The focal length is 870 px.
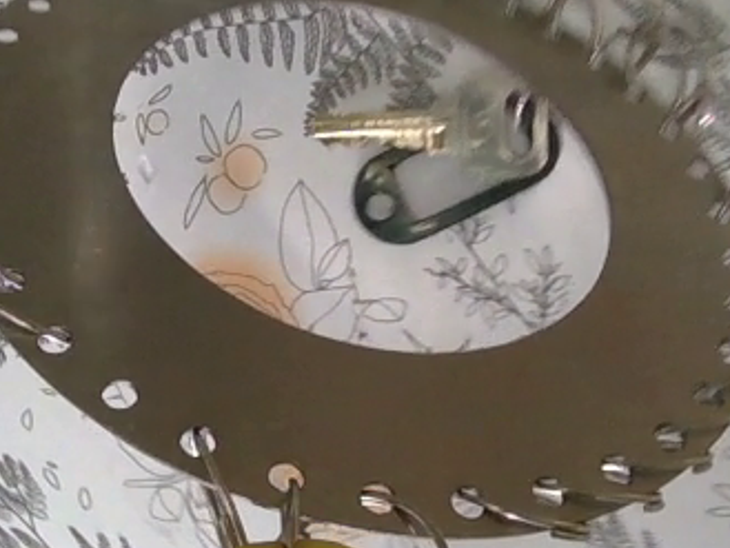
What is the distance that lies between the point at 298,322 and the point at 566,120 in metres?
0.076

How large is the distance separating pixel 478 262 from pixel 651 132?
46 millimetres

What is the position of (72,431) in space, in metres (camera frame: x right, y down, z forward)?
(-0.074, 0.040, 0.214)

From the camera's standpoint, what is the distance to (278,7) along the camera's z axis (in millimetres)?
202

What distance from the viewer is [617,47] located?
19.5 centimetres

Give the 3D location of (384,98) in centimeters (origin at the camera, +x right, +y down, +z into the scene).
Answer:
(0.4, -4.0, 20.1)

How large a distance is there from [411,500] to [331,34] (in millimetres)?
124

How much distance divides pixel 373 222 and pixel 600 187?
51 mm

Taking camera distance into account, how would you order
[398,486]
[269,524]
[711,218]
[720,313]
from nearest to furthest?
[398,486] < [720,313] < [711,218] < [269,524]

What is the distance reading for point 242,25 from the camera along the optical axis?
0.666ft

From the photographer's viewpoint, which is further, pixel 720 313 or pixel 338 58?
pixel 338 58

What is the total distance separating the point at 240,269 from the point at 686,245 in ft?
0.321

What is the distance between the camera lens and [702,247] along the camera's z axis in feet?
0.589

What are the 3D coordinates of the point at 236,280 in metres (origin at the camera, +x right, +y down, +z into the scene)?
(-0.031, 0.002, 0.207)

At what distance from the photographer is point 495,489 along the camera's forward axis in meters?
0.116

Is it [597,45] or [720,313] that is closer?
[720,313]

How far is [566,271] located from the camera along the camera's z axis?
0.199 meters

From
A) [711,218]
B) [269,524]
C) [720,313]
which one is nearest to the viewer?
[720,313]

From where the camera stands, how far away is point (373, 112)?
0.661 feet

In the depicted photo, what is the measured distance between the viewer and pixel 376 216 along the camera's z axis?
203 millimetres

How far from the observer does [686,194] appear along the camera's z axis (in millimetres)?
189

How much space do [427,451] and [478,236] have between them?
0.292 feet
